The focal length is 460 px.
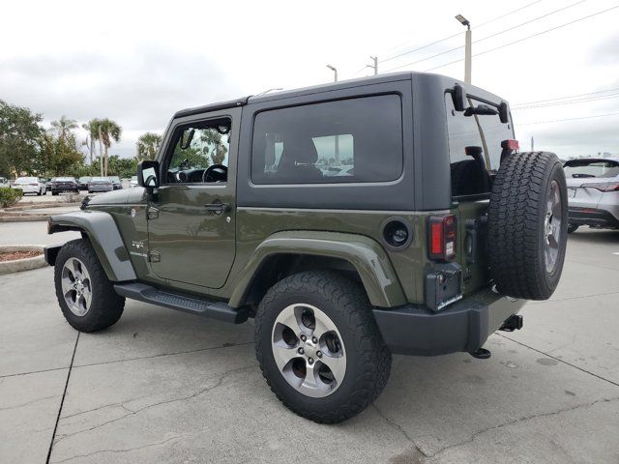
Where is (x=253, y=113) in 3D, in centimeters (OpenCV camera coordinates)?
(-37, -79, 310)

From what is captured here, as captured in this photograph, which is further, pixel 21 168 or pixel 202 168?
pixel 21 168

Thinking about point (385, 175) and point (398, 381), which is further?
point (398, 381)

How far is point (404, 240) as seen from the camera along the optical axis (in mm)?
2400

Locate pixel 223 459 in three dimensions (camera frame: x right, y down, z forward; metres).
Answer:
(-0.44, 1.16, 2.38)

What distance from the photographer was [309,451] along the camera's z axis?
244 cm

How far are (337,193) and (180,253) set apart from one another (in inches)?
57.9

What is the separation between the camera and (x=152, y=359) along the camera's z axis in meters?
3.68

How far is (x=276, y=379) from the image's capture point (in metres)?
2.81

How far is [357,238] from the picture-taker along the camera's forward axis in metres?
2.52

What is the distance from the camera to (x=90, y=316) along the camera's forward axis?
13.4 feet

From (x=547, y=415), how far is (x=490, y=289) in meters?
0.82

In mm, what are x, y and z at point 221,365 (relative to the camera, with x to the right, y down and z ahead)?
(-670, 1025, 3555)

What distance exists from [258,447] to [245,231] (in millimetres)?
1291

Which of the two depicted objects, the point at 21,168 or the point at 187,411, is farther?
the point at 21,168

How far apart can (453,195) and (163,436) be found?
2.08 metres

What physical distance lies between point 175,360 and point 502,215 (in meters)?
2.64

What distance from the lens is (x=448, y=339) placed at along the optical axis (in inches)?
93.1

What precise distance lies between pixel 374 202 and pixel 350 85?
2.30 feet

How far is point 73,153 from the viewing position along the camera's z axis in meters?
54.6

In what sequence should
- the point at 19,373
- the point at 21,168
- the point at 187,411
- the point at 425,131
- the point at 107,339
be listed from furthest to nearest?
the point at 21,168
the point at 107,339
the point at 19,373
the point at 187,411
the point at 425,131

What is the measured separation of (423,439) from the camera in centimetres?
255

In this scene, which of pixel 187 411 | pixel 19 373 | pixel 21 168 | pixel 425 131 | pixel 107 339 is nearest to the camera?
pixel 425 131
